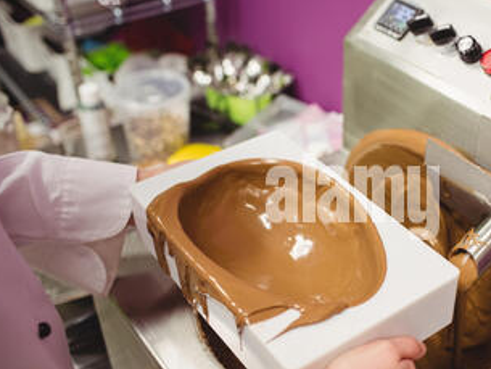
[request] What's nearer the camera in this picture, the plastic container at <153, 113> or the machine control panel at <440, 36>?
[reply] The machine control panel.
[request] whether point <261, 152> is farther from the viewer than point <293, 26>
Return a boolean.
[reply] False
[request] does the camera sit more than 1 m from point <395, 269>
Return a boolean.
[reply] False
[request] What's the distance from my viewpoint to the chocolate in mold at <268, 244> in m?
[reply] 0.968 m.
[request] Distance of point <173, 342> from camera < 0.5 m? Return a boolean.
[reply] False
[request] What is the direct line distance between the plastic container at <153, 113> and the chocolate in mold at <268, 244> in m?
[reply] 0.541 m.
